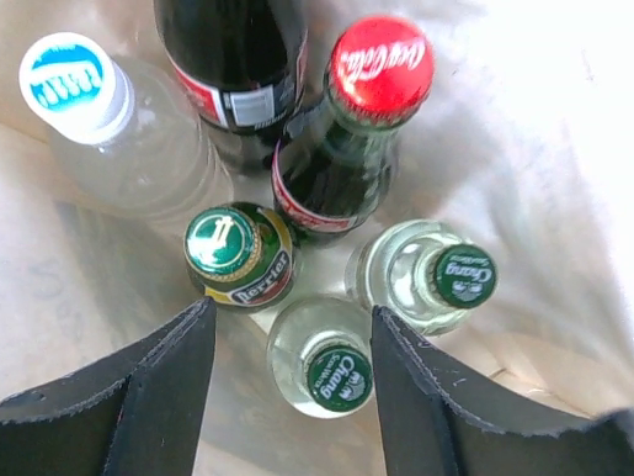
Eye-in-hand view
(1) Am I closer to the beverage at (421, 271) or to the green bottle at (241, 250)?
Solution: The green bottle.
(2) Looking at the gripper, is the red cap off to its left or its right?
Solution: Right.
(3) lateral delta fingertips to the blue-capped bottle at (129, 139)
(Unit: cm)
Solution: 6.5 centimetres left.
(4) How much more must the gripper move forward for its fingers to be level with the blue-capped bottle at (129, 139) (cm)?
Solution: Roughly 7.0 centimetres.
